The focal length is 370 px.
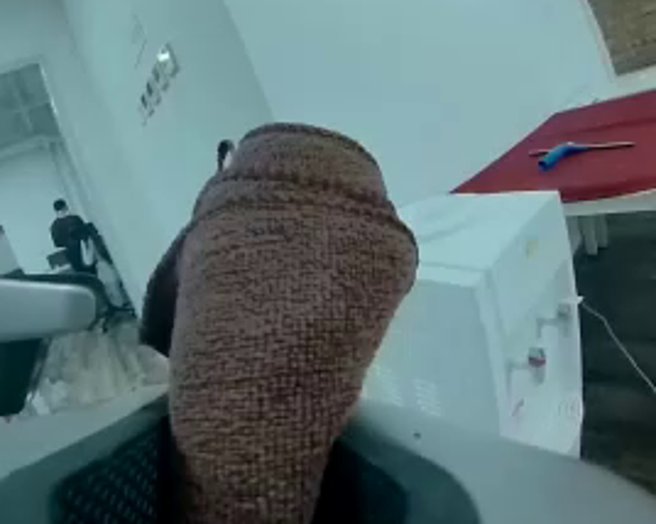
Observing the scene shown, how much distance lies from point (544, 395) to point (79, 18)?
258.8 cm

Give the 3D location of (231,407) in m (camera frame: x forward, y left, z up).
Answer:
(0.067, 0.017, -0.028)

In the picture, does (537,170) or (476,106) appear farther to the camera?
(476,106)

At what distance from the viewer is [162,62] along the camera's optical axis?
99.9 cm

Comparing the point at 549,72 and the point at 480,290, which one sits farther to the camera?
the point at 549,72

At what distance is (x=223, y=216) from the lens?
0.261 feet

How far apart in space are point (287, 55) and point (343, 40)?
19.6 cm

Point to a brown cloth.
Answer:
(263,419)

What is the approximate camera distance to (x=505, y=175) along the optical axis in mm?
1066

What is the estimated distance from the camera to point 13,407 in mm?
162

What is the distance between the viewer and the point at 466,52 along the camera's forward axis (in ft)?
3.93

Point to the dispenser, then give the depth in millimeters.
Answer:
(500, 312), 441 millimeters

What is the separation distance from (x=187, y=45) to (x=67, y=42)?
6.324 feet

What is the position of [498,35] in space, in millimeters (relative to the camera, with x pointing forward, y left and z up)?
(1368, -758, 904)

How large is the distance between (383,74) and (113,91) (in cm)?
147.4

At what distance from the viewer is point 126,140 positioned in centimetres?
177.1

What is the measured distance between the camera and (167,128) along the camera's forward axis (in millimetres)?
1228

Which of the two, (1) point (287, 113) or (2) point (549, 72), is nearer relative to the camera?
(1) point (287, 113)

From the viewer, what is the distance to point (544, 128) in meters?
1.44
